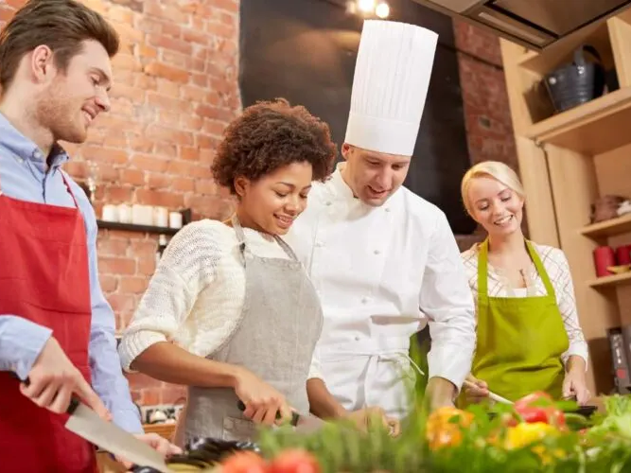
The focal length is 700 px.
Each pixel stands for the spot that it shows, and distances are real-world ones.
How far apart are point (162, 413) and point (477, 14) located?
2.03 m

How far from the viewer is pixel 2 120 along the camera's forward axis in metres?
1.17

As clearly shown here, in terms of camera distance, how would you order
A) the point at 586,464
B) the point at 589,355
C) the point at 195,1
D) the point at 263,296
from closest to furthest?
the point at 586,464
the point at 263,296
the point at 589,355
the point at 195,1

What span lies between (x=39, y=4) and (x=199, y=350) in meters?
0.69

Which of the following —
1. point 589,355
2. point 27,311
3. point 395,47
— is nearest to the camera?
point 27,311

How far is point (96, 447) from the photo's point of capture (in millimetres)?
1110

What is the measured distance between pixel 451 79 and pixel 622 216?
5.53 ft

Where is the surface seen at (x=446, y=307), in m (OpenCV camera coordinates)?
(0.31, 0.17, 1.68)

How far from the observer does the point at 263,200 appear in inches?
53.4

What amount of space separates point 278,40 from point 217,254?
261cm

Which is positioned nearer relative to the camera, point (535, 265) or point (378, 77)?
point (378, 77)

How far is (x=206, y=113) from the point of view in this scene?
3635mm

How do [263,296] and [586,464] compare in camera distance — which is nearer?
[586,464]

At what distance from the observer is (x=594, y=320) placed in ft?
10.4

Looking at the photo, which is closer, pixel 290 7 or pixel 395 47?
pixel 395 47

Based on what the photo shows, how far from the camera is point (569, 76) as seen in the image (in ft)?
10.5

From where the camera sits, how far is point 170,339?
1213 millimetres

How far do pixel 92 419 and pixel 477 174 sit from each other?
181 cm

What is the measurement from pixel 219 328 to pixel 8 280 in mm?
362

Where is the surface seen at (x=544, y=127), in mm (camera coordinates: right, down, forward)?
(1063, -508, 3278)

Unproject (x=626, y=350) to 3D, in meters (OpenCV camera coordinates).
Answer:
(1.26, 0.46, 2.86)

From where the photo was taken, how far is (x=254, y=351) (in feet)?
4.15

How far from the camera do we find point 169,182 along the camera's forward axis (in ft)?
11.3
